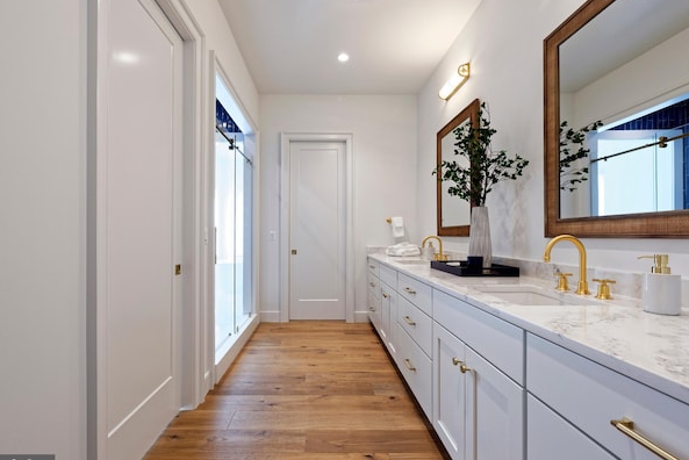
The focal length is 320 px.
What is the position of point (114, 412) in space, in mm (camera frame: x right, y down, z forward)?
(-880, 701, 1229)

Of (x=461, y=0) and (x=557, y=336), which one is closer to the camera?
(x=557, y=336)

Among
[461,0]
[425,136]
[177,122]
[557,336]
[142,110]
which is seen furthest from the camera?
[425,136]

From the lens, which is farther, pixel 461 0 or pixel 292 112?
pixel 292 112

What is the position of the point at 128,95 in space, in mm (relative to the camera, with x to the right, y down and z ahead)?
(-878, -545, 1318)

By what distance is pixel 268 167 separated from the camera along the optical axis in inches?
144

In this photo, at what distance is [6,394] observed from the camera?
78 cm

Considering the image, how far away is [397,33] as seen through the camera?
256 cm

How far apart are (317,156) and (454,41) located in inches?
70.5

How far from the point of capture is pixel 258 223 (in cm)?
354

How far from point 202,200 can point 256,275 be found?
177cm

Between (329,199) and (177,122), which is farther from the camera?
(329,199)

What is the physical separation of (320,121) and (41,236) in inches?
124

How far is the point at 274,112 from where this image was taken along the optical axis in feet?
12.1

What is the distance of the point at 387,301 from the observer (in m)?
2.61

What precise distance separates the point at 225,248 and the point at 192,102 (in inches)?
49.4

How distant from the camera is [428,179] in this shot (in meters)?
3.37

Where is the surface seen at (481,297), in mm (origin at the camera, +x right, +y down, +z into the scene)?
(462, 229, 1077)

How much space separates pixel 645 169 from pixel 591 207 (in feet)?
0.79

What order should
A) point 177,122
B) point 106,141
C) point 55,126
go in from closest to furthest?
point 55,126 < point 106,141 < point 177,122

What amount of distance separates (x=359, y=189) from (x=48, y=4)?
9.81 feet

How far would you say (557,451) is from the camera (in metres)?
0.70

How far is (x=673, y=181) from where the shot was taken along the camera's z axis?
0.98 meters
